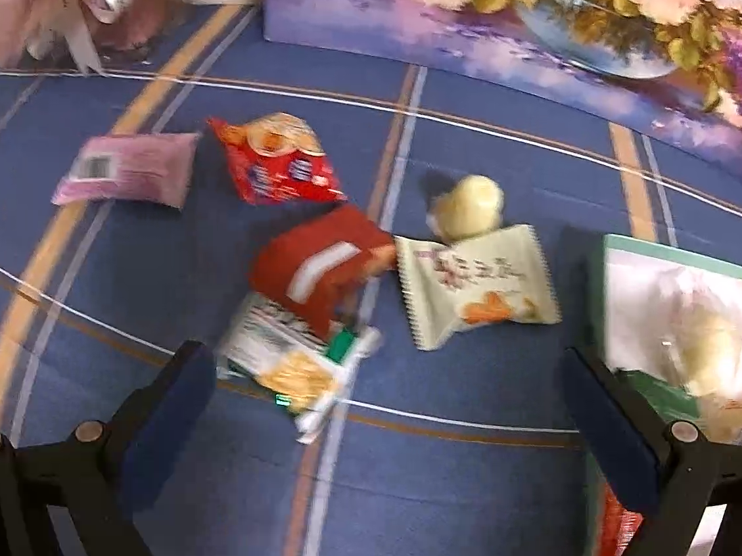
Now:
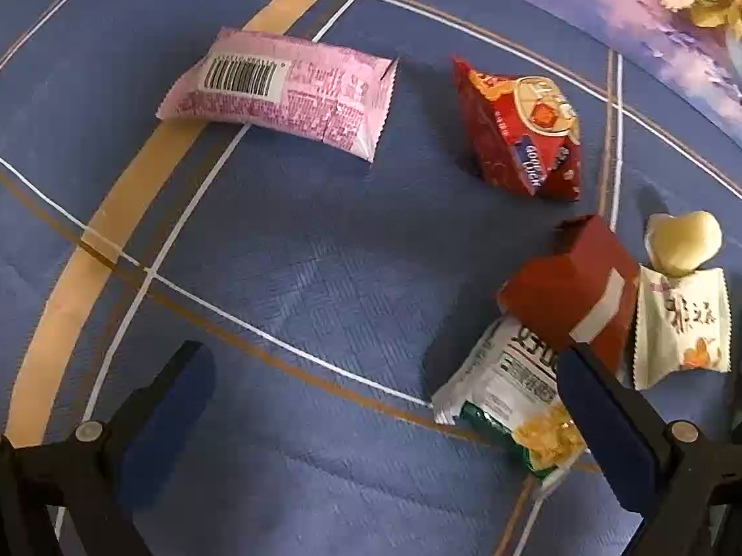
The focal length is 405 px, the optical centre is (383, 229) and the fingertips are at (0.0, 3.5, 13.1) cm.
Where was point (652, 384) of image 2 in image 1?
[441, 343]
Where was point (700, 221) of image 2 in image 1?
[469, 185]
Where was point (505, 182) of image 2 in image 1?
[252, 198]
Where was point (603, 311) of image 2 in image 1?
[310, 275]
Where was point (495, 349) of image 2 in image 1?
[239, 315]
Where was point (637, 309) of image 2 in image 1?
[402, 276]
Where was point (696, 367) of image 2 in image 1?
[494, 320]
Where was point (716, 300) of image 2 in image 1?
[522, 255]
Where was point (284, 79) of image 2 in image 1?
[117, 164]
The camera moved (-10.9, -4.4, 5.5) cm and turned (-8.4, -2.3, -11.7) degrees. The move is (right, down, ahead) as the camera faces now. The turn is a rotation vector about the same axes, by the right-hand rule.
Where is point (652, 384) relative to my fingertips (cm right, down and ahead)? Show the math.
Same point in image 1: (441, 343)
Lens distortion: too large to triangulate
Estimated depth ≈ 16.3 cm
Right of the camera ≈ 13.8 cm
Down from the camera ≈ 8.0 cm
From the fingertips = (right, down, depth) - fingertips = (13.8, 8.0, 16.3) - (0.0, 3.5, 13.1) = (13.8, 4.5, 3.2) cm
Between the fingers? no
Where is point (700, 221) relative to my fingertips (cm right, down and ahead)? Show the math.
Same point in image 1: (469, 185)
Lens distortion: too large to triangulate
Estimated depth ≈ 17.2 cm
Right of the camera ≈ 17.4 cm
Down from the camera ≈ -0.4 cm
From the fingertips = (right, down, depth) - fingertips = (17.4, -0.4, 17.2) - (0.0, 3.5, 13.1) = (17.4, -3.9, 4.1) cm
Between the fingers? no
